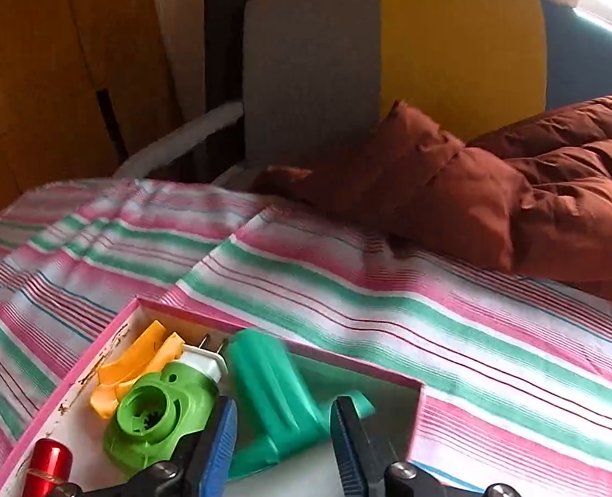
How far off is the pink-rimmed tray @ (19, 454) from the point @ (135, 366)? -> 3.8 inches.
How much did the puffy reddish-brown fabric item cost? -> The photo can't tell me its price.
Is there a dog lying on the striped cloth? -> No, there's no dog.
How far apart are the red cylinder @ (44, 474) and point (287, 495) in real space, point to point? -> 5.2 inches.
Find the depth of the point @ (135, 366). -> 6.6 inches.
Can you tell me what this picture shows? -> A gripper reaches over an open box of colourful plastic items on a striped cloth, with a puffy reddish-brown fabric item and a chair behind it.
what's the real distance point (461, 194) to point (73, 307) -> 13.4 inches.
